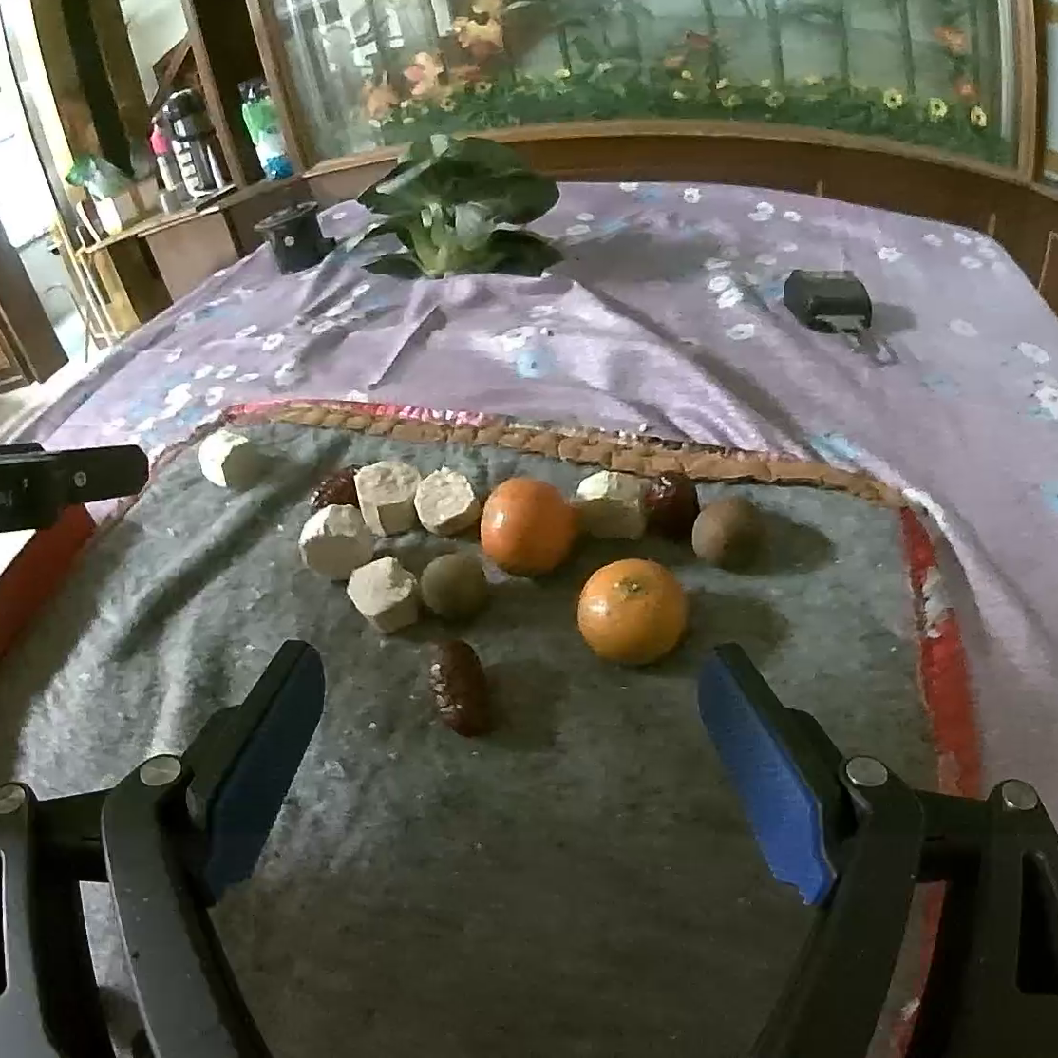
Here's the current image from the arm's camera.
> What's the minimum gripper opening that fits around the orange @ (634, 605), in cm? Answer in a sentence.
The estimated width of the orange @ (634, 605) is 3.3 cm.
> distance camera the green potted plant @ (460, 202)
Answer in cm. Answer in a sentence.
Relative to the camera, the green potted plant @ (460, 202) sits at a depth of 38.6 cm.
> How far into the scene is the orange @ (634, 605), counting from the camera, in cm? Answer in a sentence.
The orange @ (634, 605) is at a depth of 16.7 cm.
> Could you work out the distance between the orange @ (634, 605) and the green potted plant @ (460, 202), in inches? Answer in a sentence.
The real-world distance between the orange @ (634, 605) and the green potted plant @ (460, 202) is approximately 13.2 in.
